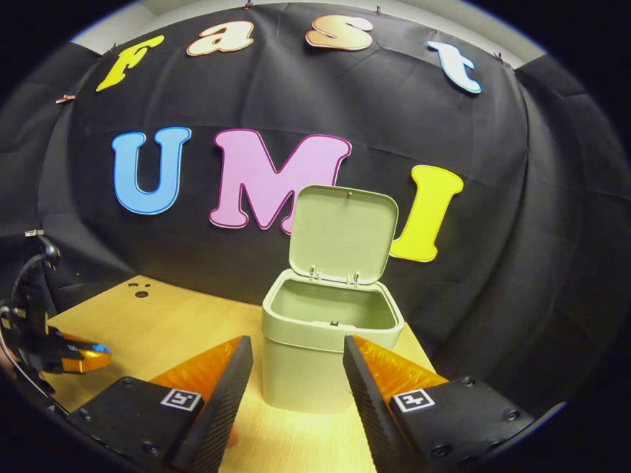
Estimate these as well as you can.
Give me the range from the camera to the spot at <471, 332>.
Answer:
Roughly 60.9 centimetres.
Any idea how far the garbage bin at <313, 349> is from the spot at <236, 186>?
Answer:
The distance is about 46.9 centimetres.
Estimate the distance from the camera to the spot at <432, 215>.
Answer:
Its depth is about 56.5 centimetres.
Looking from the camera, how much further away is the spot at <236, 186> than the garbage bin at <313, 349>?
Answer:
Estimated 29.2 centimetres.
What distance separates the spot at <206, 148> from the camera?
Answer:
51.6 centimetres.
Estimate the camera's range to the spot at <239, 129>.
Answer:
It's about 50.1 centimetres away.
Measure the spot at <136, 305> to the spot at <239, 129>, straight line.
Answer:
Just about 69.2 centimetres.
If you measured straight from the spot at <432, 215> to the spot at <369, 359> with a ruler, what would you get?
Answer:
About 55.7 centimetres apart.
